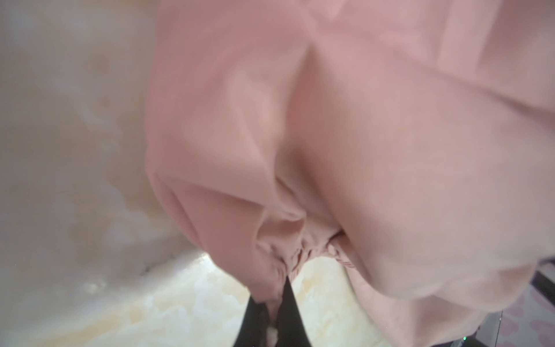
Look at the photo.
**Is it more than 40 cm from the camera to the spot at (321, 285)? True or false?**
False

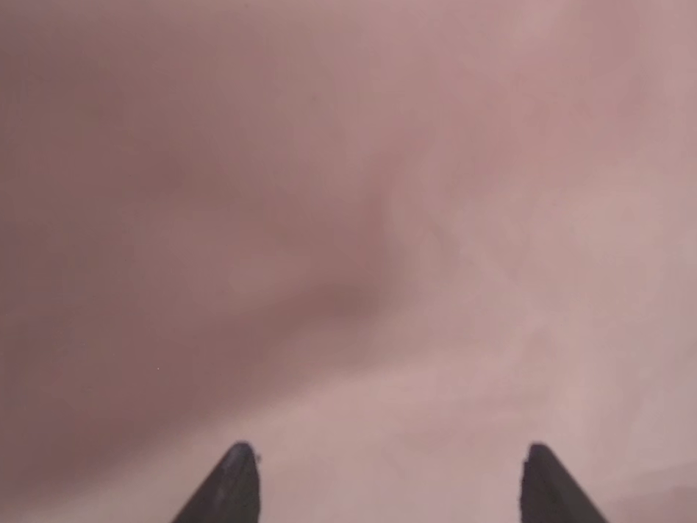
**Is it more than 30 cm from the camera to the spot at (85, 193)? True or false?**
False

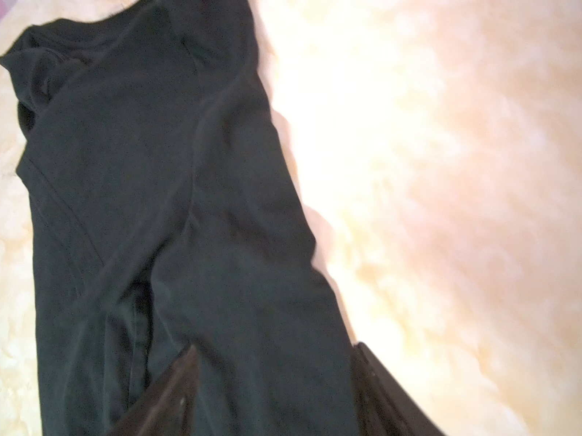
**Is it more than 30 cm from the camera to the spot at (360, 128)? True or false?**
False

